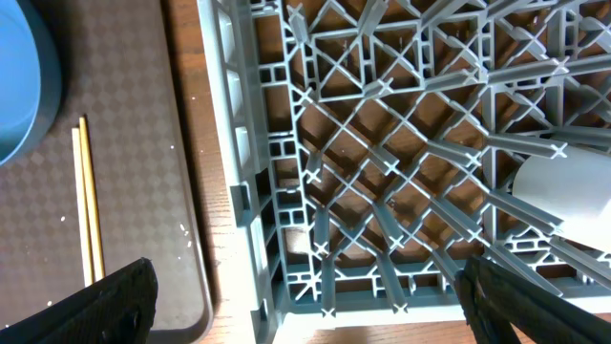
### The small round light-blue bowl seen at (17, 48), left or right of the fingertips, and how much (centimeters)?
left: 27.8

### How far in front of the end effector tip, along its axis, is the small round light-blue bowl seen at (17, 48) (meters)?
0.246

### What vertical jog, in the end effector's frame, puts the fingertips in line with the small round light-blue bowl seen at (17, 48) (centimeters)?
up: 5.5

